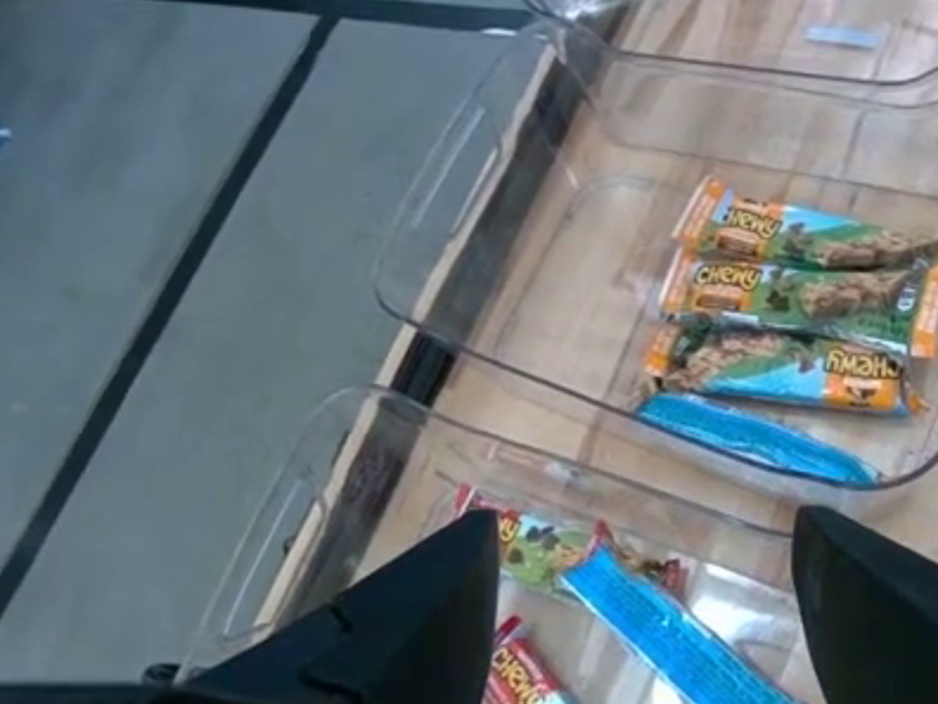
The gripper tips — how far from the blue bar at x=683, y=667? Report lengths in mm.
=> 226 millimetres.
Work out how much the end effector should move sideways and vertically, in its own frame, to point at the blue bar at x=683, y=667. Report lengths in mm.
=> Right by 32 millimetres, down by 151 millimetres.
